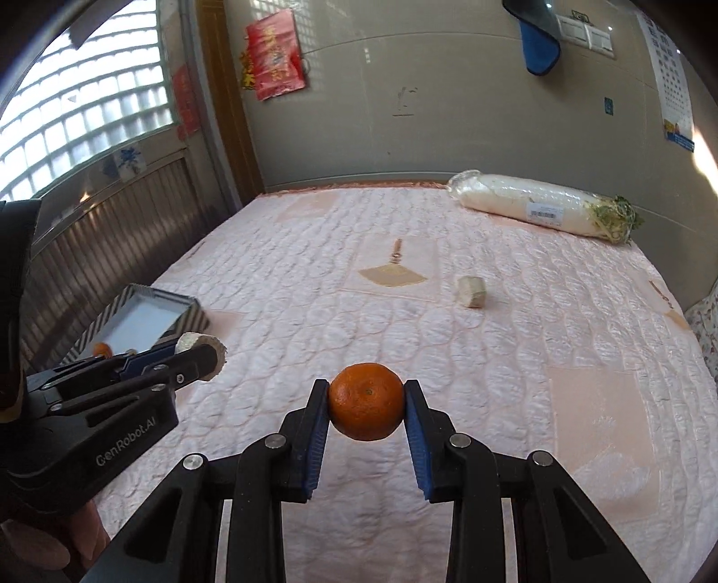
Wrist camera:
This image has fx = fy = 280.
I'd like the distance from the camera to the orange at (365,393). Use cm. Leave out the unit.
10.4
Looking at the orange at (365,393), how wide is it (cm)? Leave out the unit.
3.0
